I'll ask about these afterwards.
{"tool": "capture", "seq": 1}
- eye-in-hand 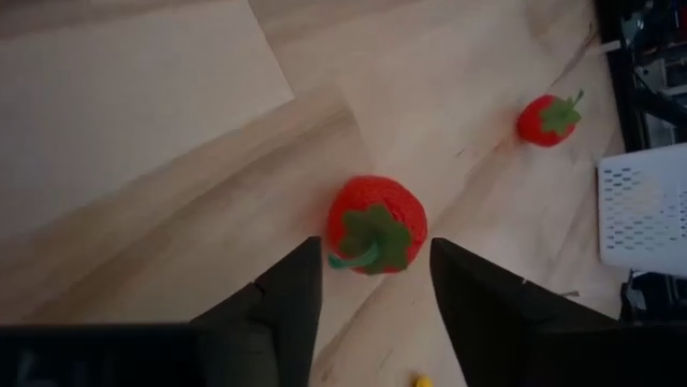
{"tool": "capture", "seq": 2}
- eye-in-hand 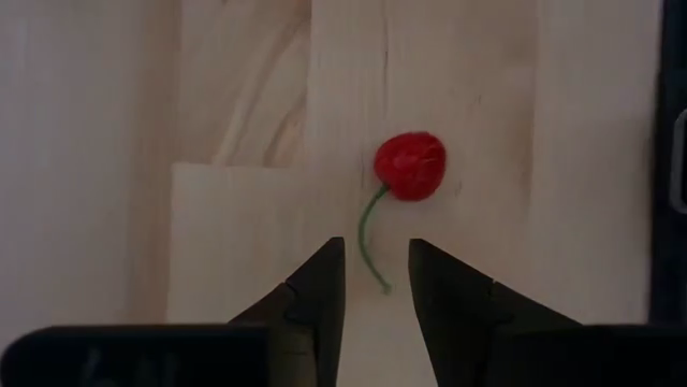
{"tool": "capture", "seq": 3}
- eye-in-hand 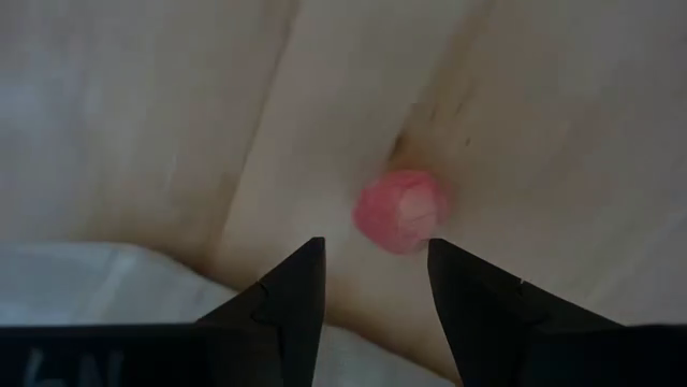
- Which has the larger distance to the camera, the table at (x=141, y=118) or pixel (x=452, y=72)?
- The table at (x=141, y=118).
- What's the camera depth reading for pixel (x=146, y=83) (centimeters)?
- ~13.1 cm.
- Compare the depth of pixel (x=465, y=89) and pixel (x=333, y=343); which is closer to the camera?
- Pixel (x=465, y=89).
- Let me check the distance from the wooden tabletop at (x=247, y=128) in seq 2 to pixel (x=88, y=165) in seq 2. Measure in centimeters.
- ~5.9 cm.
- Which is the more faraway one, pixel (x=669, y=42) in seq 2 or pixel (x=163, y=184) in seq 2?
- Pixel (x=669, y=42) in seq 2.
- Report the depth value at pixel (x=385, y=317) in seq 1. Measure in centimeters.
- ~17.3 cm.
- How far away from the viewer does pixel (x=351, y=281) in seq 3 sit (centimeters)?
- ~15.0 cm.
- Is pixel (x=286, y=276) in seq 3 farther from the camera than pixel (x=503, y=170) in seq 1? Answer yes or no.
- No.
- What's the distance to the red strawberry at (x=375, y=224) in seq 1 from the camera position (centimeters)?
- ~12.4 cm.
